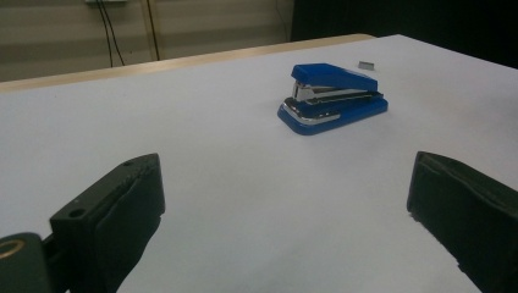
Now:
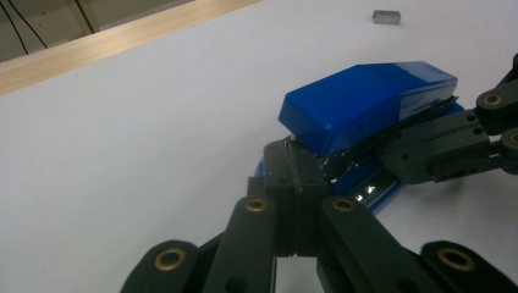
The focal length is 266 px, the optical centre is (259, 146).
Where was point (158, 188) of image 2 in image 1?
[232, 107]
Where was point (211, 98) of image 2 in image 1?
[260, 83]
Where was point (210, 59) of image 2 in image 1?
[261, 69]
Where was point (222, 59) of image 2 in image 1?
[268, 70]
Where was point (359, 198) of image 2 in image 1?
[321, 115]
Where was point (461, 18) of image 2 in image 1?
[412, 73]
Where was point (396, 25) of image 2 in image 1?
[371, 70]
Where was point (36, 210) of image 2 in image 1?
[179, 105]
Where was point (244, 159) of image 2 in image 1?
[273, 105]
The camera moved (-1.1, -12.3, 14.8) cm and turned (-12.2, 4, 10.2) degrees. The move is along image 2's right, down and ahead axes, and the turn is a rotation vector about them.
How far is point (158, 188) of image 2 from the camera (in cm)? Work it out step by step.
Match in image 1: (232, 107)
Lens distortion: small
Without the rotation = (232, 107) rotated by (12.2, -4, -10.2) degrees = (199, 53)
Shift in y = 53 - 188 = -135 px
Pixels from centre = 53 - 146 = -93 px
Depth = (focal length * move down - pixels from centre * move ahead) / shift = (266 * (-12.3) - (-93) * 14.8) / (-135) = (-3271.8 - (-1376.4)) / (-135) = -1895.4 / (-135) = 14.0 cm
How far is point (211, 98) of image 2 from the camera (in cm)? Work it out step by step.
Match in image 1: (260, 83)
Lens distortion: small
Without the rotation = (260, 83) rotated by (12.2, -4, -10.2) degrees = (223, 22)
Shift in y = 22 - 98 = -76 px
Pixels from centre = 22 - 146 = -124 px
Depth = (focal length * move down - pixels from centre * move ahead) / shift = (266 * (-12.3) - (-124) * 14.8) / (-76) = (-3271.8 - (-1835.2)) / (-76) = -1436.6 / (-76) = 18.9 cm
